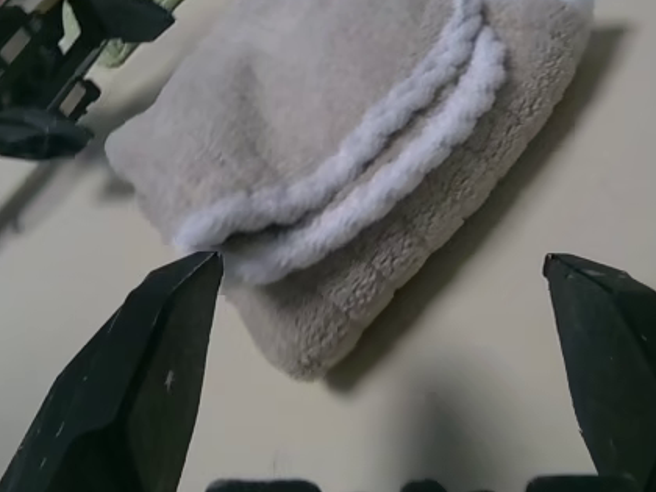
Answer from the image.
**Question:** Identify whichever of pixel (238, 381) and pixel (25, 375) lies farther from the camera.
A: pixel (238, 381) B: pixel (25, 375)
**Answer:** B

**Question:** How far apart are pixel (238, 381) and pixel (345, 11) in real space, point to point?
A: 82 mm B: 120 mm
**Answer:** B

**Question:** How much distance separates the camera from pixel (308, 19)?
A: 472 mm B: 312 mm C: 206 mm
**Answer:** C

